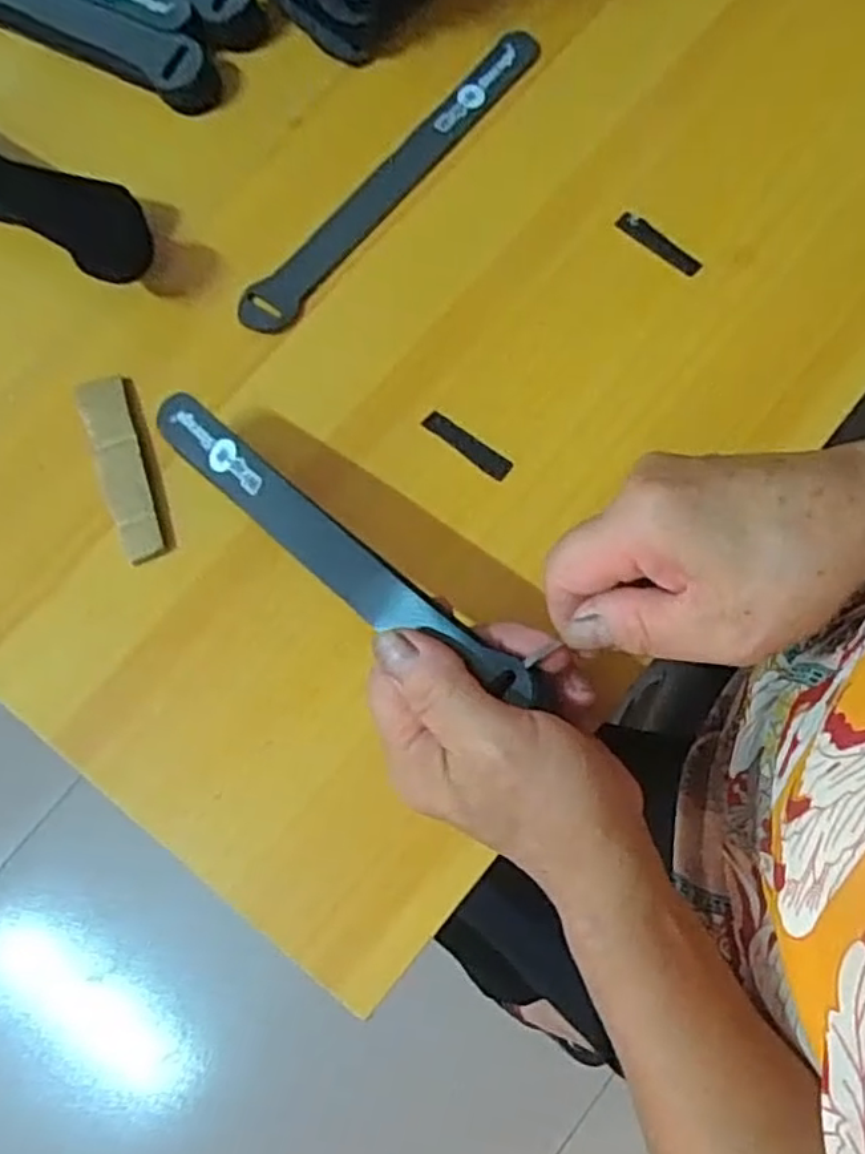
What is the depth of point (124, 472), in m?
0.342
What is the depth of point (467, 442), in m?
0.354
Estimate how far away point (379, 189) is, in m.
0.370
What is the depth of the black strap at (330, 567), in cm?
29.7
